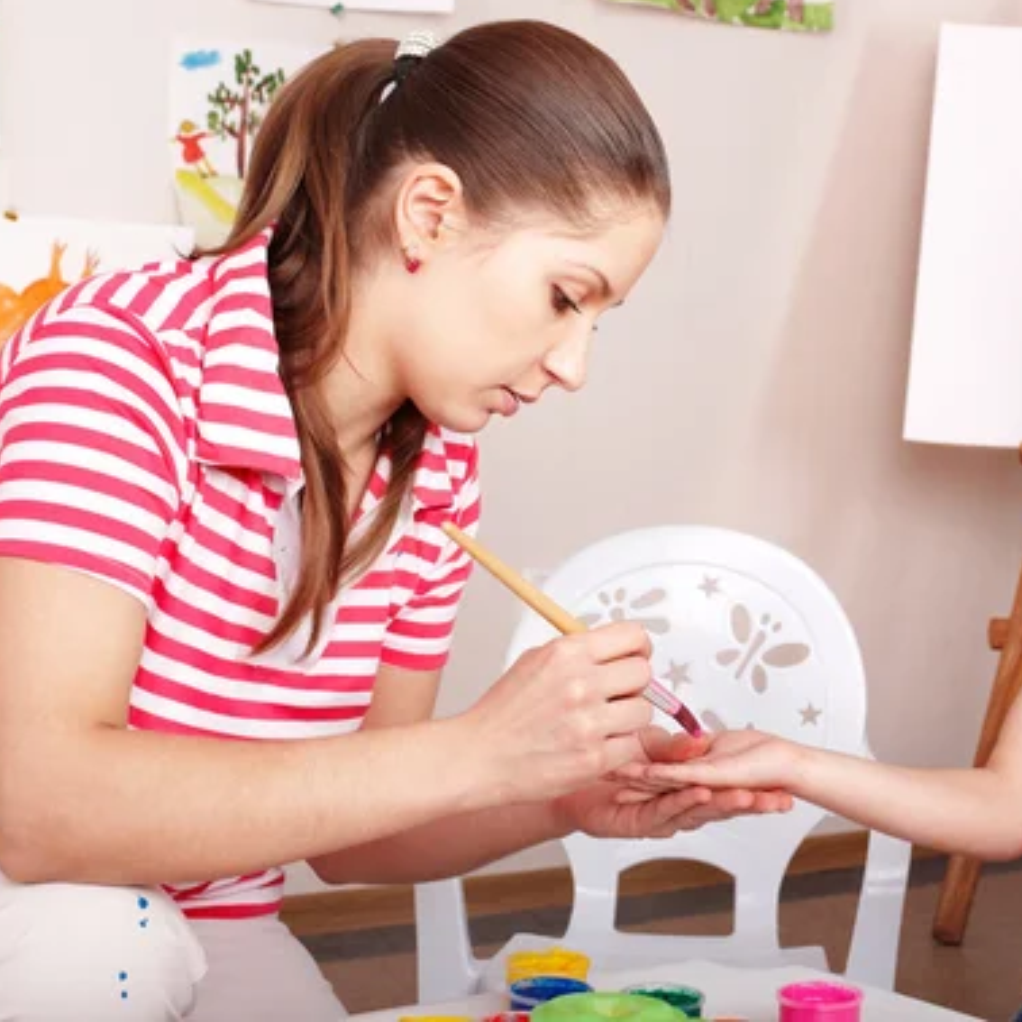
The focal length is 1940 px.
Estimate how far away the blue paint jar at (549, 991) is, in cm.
115.5
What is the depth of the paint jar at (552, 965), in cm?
123.9
